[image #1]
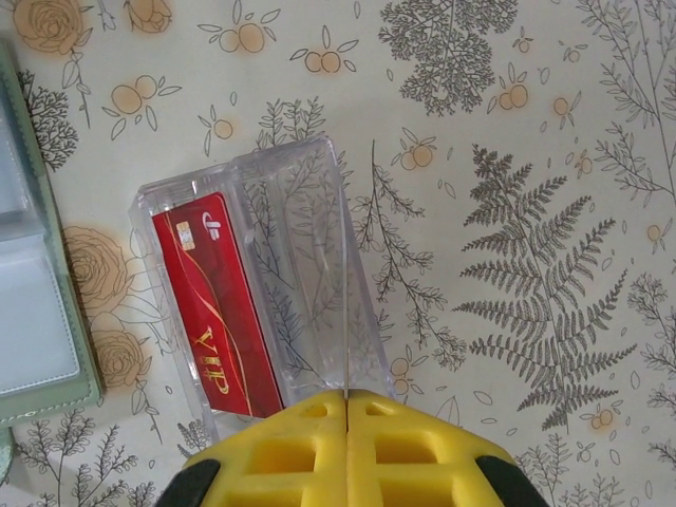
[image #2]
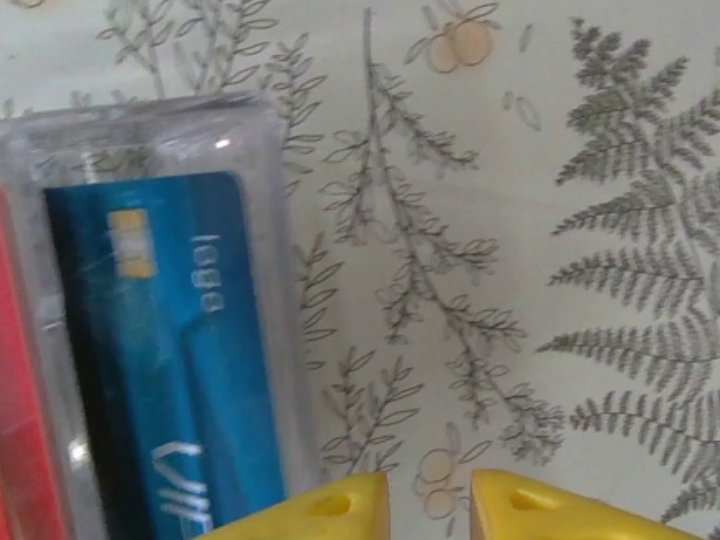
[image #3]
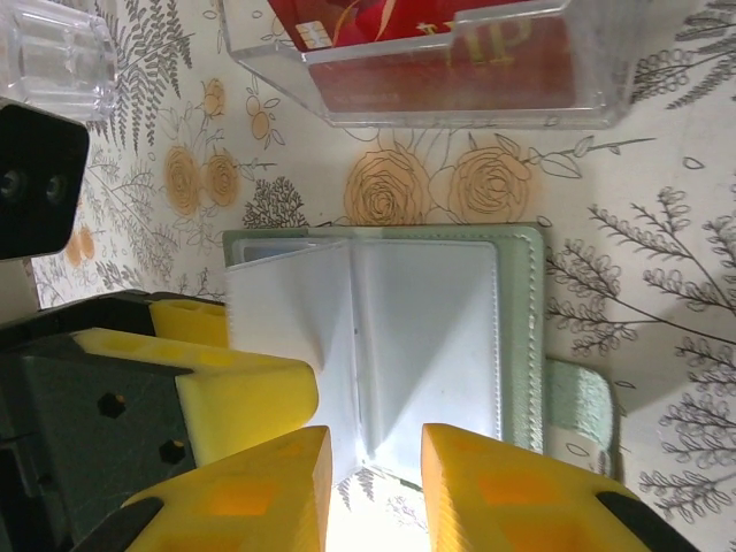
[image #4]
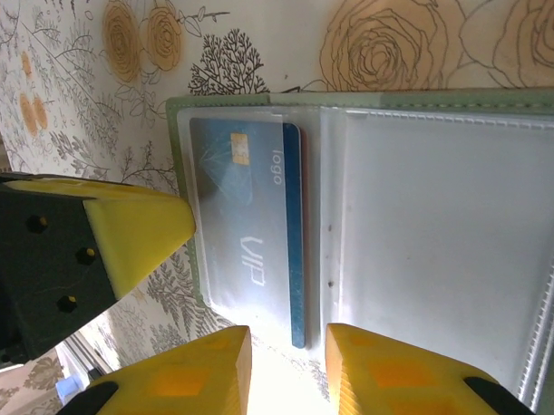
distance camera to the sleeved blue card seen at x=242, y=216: 138mm
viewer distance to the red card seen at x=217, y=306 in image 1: 156mm
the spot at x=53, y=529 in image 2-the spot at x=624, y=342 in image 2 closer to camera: the spot at x=53, y=529 in image 2
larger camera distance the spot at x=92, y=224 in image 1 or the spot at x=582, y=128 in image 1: the spot at x=582, y=128 in image 1
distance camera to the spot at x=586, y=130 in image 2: 158mm
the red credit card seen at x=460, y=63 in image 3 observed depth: 115mm
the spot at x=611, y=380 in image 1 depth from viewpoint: 228mm
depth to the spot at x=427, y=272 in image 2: 157mm
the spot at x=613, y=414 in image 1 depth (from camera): 229mm
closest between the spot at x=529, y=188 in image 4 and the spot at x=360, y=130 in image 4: the spot at x=529, y=188 in image 4
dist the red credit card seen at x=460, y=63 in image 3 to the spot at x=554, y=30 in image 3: 26mm
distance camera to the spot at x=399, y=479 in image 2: 164mm
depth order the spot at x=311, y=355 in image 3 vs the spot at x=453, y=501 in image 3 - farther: the spot at x=311, y=355 in image 3
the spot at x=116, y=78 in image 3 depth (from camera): 284mm
